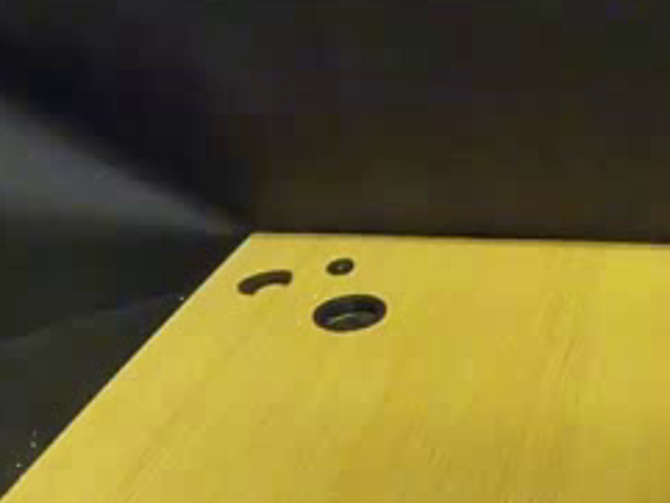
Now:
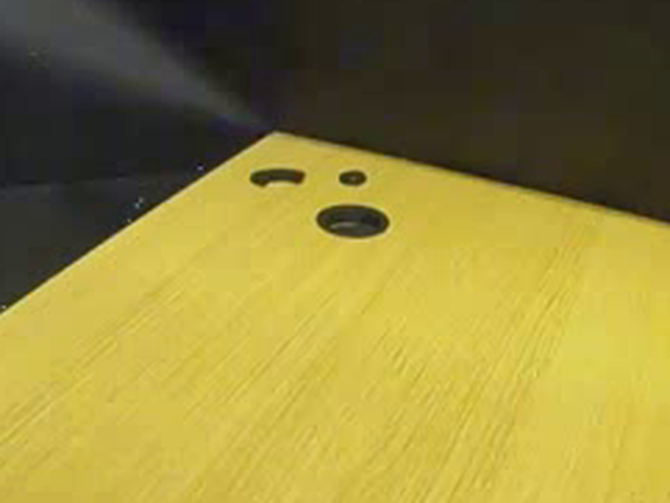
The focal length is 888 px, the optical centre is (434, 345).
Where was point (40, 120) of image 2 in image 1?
[17, 268]
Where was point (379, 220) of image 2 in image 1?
[376, 306]
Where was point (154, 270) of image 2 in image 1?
[166, 398]
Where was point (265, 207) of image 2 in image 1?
[260, 314]
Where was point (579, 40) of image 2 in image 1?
[534, 81]
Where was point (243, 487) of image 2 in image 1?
out of view
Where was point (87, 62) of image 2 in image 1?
[48, 196]
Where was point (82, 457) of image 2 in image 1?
out of view
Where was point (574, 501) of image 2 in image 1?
out of view
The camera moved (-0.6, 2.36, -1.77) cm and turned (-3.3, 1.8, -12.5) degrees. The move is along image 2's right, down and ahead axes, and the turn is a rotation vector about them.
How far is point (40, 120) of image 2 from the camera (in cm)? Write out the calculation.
In image 1: (17, 268)
Lens distortion: too large to triangulate
Depth ≈ 70.1 cm
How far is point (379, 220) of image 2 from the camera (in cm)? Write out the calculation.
In image 1: (376, 306)
Lens distortion: too large to triangulate
Depth ≈ 68.9 cm
